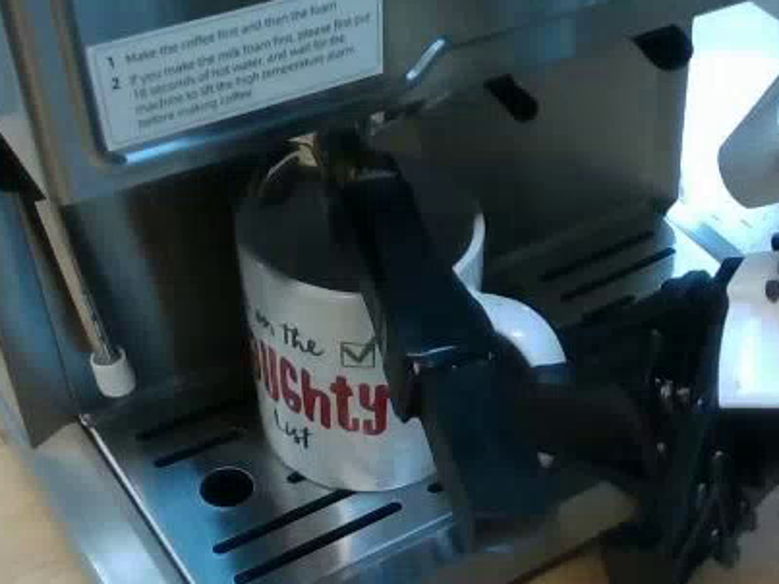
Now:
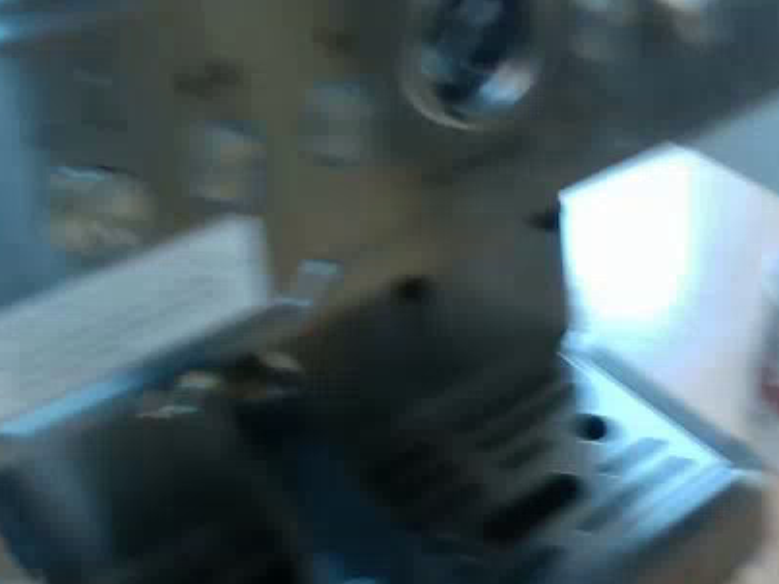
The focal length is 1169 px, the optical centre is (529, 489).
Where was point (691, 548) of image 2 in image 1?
hidden
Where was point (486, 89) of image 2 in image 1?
out of view
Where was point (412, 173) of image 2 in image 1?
out of view
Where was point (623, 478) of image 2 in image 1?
hidden
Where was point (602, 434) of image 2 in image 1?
hidden
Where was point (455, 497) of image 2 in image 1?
hidden
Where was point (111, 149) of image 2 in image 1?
out of view
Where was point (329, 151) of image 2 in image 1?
out of view
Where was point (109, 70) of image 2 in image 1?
out of view
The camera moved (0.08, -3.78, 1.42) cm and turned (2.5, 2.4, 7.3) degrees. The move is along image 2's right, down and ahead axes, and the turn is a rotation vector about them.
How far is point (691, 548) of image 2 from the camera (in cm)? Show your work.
In image 1: hidden, so can't triangulate
Estimated depth ≈ 48.7 cm
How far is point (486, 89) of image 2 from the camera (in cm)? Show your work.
In image 1: out of view, so can't triangulate
Estimated depth ≈ 28.6 cm
